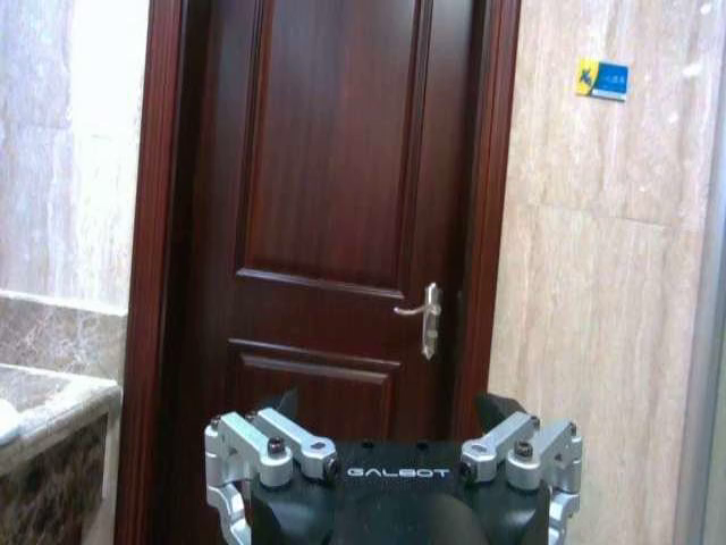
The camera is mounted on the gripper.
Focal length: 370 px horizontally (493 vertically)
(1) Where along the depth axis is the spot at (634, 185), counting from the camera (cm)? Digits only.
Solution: 87.3
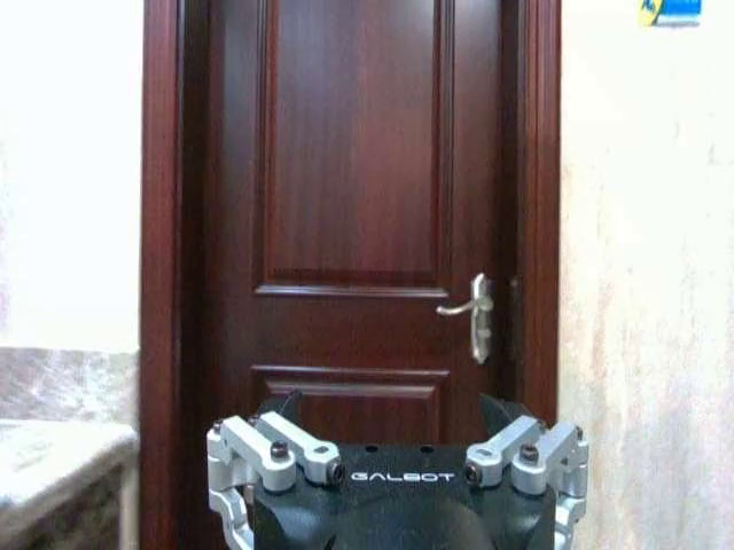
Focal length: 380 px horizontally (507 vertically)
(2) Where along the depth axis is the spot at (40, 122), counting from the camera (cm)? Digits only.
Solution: 76.0
